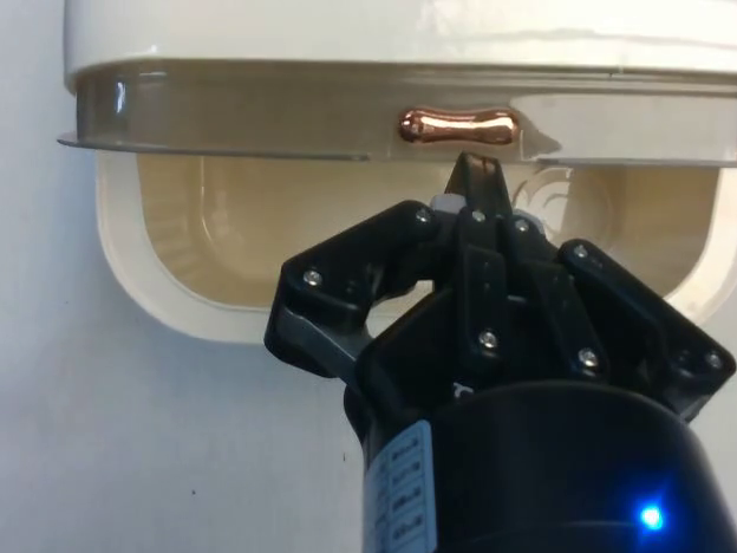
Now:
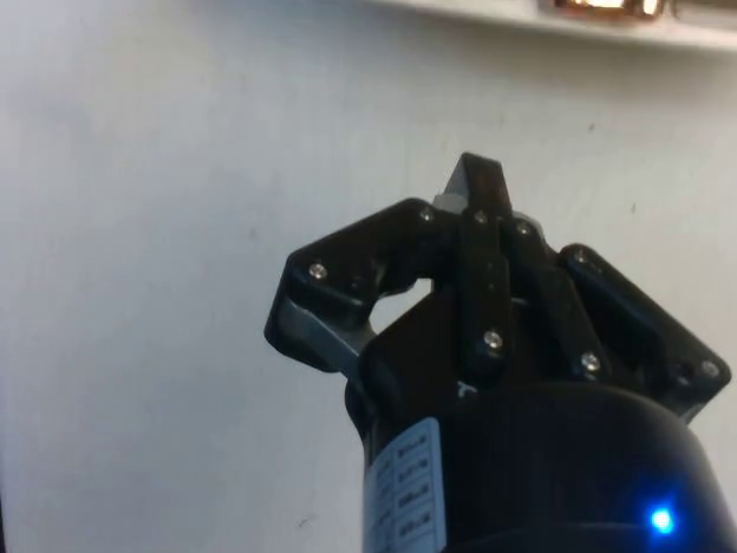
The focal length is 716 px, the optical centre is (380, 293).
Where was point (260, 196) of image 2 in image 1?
[210, 462]
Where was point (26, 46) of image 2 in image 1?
[13, 360]
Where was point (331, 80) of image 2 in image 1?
[263, 365]
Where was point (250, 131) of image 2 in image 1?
[199, 410]
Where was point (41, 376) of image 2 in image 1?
out of view
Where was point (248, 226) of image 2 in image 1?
[201, 488]
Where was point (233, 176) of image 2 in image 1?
[186, 448]
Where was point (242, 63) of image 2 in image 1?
[190, 358]
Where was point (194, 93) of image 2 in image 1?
[151, 385]
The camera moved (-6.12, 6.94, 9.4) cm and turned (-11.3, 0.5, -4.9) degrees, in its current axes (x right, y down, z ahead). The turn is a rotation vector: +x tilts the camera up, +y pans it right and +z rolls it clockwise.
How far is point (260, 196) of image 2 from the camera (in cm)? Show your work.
In image 1: (210, 462)
Lens distortion: small
With the camera's turn undone = (210, 462) rotated by (11.3, -0.5, 4.9) degrees = (200, 303)
Parallax in y = 303 − 196 = 107 px
Pixels from centre = 303 − 293 = 10 px
Depth = (focal length × move down − pixels from centre × move ahead) / parallax = (716 × 6.94 − 10 × 9.4) / 107 = (4969.04 − 94) / 107 = 4875.04 / 107 = 45.6 cm
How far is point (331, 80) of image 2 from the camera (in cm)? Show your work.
In image 1: (263, 365)
Lens distortion: small
With the camera's turn undone = (263, 365) rotated by (11.3, -0.5, 4.9) degrees = (257, 213)
Parallax in y = 213 − 80 = 133 px
Pixels from centre = 213 − 293 = -80 px
Depth = (focal length × move down − pixels from centre × move ahead) / parallax = (716 × 6.94 − (-80) × 9.4) / 133 = (4969.04 − (-752)) / 133 = 5721.04 / 133 = 43.0 cm
